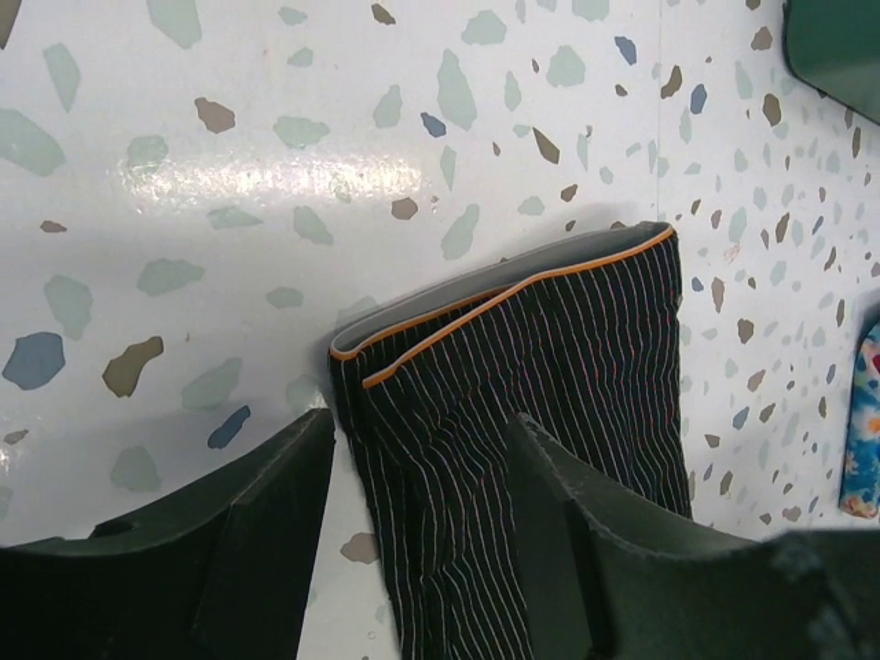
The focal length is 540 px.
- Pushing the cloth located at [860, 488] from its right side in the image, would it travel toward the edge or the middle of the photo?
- the middle
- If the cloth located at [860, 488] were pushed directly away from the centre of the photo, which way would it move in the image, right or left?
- right
